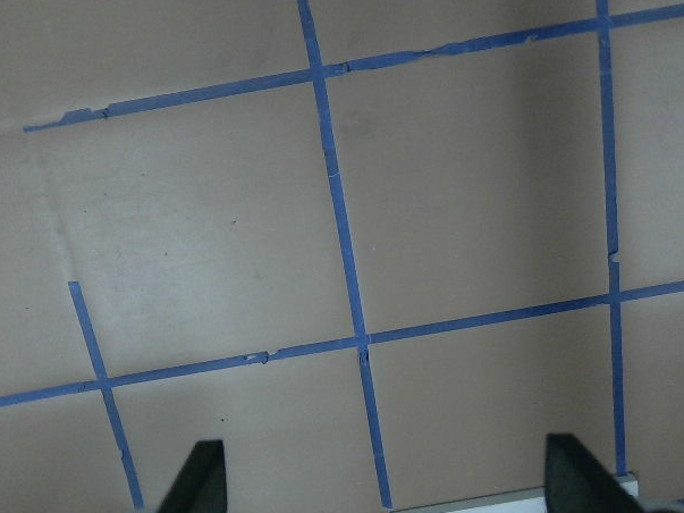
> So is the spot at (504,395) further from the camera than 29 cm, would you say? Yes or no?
Yes.
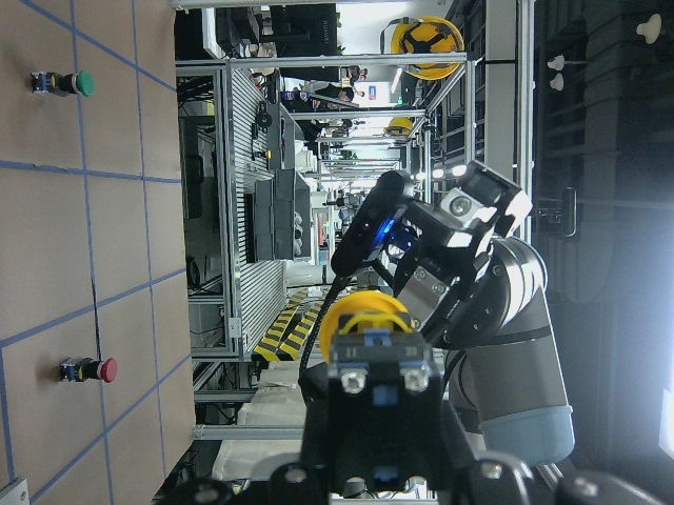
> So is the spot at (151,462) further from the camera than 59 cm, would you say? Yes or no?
Yes.
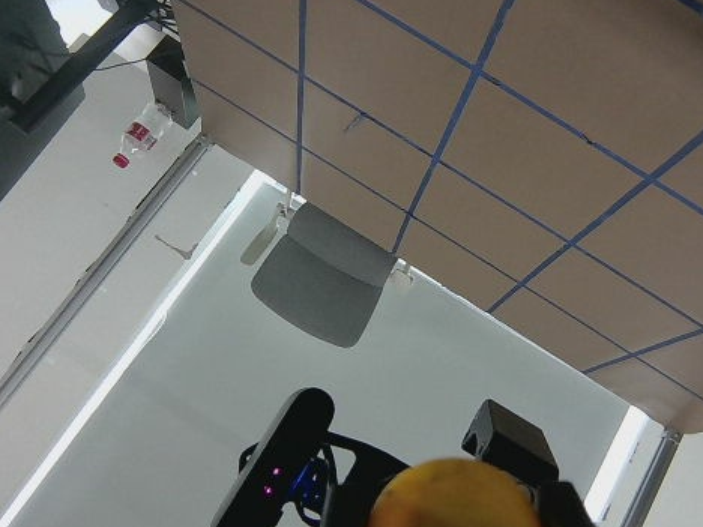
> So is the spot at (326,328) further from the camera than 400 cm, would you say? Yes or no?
No.
